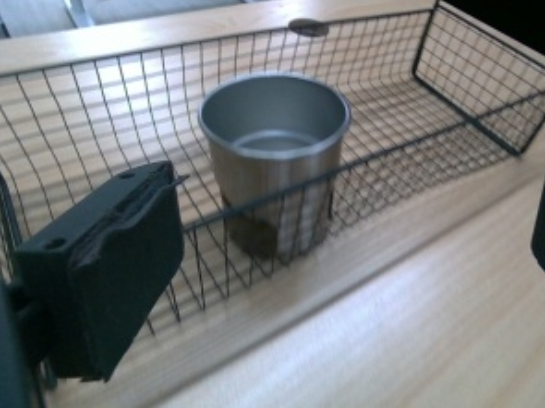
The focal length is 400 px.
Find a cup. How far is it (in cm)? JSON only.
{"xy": [274, 159], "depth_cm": 18.0}
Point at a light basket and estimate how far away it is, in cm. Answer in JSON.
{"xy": [494, 76], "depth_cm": 45.1}
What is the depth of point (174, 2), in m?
1.860
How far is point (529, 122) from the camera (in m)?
0.391
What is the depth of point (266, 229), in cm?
22.0
